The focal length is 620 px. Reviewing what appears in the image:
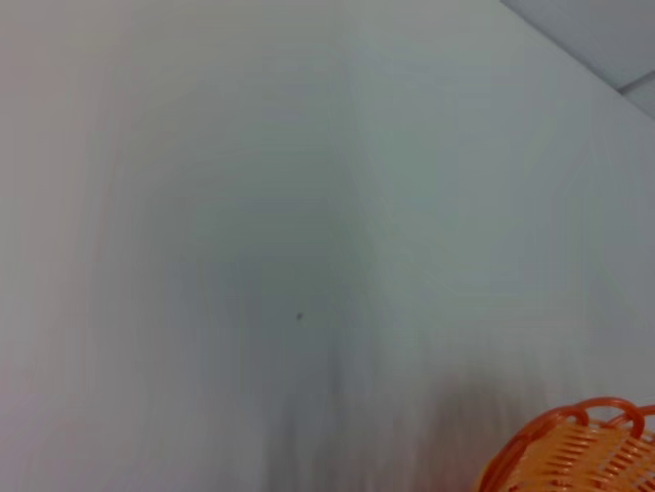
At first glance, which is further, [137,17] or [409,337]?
[409,337]

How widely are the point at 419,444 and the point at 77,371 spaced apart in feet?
0.40

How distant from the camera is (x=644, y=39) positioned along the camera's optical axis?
45.3cm

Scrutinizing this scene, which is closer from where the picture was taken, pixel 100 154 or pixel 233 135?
pixel 100 154

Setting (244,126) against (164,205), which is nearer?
(164,205)

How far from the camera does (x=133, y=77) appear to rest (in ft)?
0.64

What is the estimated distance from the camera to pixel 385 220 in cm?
25.2

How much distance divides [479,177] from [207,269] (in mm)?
176

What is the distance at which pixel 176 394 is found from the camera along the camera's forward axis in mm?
166

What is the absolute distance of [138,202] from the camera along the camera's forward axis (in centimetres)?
18.0

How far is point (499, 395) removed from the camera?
0.855ft

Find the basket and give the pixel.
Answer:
(583, 452)

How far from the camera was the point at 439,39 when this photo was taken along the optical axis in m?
0.34

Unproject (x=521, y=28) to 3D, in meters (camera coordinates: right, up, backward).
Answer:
(0.135, 0.148, -0.422)

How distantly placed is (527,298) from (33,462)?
0.23 meters

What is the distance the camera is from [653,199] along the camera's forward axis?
47.4 centimetres

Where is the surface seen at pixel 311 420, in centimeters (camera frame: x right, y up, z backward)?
(-0.3, -5.3, -19.2)

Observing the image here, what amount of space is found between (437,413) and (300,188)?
0.10 metres
